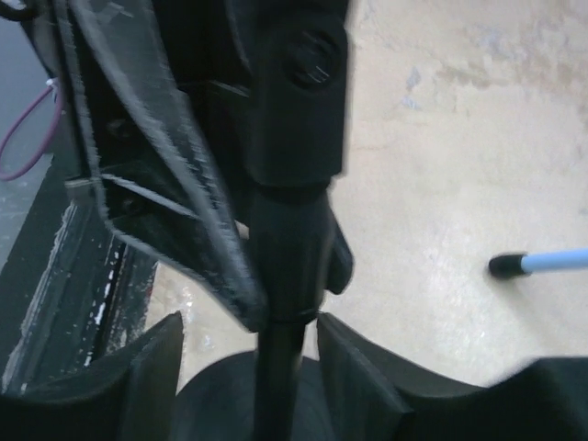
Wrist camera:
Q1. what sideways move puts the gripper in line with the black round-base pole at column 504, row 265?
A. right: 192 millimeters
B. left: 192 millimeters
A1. A

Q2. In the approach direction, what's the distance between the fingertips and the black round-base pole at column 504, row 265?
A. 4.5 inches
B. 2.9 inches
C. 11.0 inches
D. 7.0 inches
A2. A

